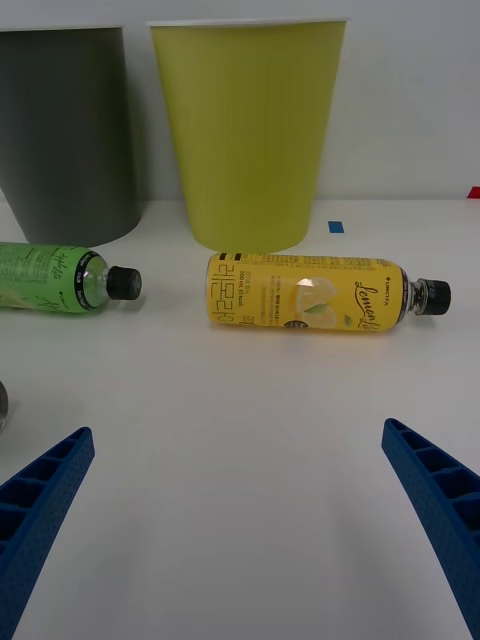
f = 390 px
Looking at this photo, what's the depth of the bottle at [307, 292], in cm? 32.1 cm
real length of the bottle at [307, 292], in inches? 8.1 in
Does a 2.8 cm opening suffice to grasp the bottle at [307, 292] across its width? No
